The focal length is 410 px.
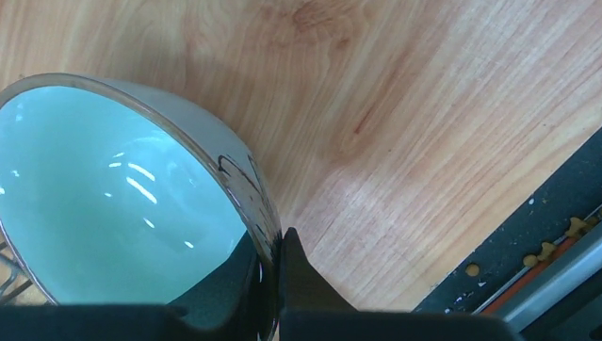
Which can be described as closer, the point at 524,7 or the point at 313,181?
the point at 524,7

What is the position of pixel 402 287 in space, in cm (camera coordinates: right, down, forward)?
(4.9, 5.7, 19.5)

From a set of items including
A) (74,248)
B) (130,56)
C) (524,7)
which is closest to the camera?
(524,7)

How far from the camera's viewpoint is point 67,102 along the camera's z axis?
137 millimetres

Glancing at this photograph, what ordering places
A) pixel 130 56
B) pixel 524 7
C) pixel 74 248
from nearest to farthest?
pixel 524 7
pixel 74 248
pixel 130 56

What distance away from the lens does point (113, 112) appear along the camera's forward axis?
14.8cm

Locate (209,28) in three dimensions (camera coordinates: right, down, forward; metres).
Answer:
(-0.038, -0.059, 0.170)

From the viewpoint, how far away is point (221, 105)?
0.18m

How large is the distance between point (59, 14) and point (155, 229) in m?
0.11

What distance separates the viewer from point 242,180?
0.12 meters

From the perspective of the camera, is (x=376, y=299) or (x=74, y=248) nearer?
(x=74, y=248)

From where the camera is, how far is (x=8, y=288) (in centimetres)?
26.4

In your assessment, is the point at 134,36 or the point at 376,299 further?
the point at 376,299

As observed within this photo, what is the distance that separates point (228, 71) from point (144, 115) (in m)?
0.07

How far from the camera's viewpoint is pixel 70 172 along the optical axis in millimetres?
156

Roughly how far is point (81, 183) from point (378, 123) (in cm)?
12.3

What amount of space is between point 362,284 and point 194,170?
0.325 feet

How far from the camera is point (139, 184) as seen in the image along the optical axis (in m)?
0.17

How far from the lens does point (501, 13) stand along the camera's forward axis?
0.14 m

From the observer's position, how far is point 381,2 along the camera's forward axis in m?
0.15

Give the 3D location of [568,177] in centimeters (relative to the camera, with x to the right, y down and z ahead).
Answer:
(11.5, 0.3, 17.6)

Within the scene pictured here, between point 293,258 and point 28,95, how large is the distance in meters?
0.10

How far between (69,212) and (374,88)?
5.23 inches
